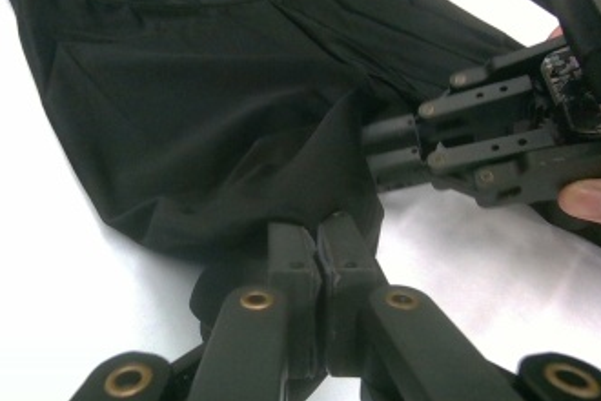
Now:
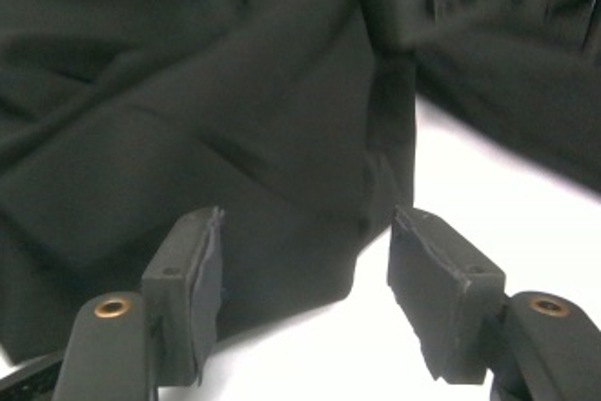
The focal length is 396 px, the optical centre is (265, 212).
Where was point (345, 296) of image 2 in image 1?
hidden
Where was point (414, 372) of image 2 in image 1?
hidden
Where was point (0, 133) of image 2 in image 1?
[201, 186]
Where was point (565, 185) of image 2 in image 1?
out of view
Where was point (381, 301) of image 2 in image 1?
hidden
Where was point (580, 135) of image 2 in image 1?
out of view
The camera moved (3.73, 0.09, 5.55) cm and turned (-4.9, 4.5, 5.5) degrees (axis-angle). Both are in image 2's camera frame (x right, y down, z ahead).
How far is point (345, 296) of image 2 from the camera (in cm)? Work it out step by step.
Same point in image 1: hidden, so can't triangulate
Depth ≈ 12.7 cm
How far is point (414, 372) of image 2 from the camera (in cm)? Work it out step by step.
Same point in image 1: hidden, so can't triangulate
Depth ≈ 12.4 cm
